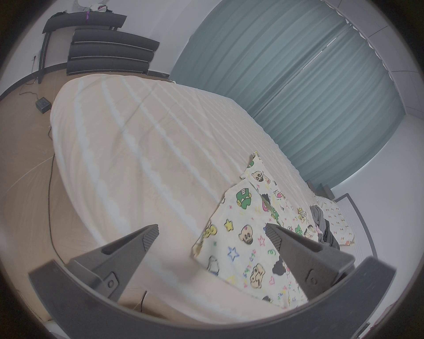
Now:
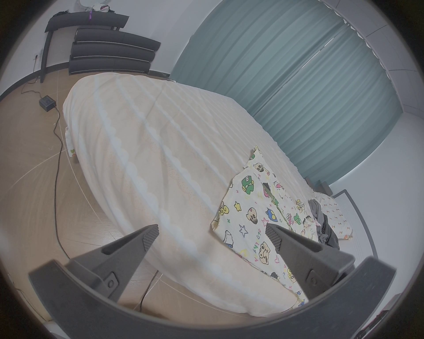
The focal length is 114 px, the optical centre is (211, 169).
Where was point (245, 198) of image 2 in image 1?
[240, 214]
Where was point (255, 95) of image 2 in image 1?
[256, 96]
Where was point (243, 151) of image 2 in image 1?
[241, 157]
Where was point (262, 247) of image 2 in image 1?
[254, 270]
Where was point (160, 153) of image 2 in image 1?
[137, 167]
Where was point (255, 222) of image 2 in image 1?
[249, 242]
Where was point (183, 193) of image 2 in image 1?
[161, 216]
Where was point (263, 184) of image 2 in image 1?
[262, 196]
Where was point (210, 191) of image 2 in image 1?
[196, 211]
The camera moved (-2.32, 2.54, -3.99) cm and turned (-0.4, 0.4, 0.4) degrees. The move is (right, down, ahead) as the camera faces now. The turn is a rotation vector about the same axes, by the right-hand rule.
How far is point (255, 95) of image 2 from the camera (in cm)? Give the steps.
In image 1: (256, 96)
Lens distortion: too large to triangulate
Depth by eye: about 133.3 cm
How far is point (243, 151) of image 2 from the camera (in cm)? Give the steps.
In image 1: (241, 157)
Lens distortion: small
Corrected for the turn = (241, 157) rotated by (0.4, -0.4, -0.4) degrees = (240, 156)
Disparity in y = 156 - 151 = 5 px, too small to triangulate
Depth by eye: about 43.3 cm
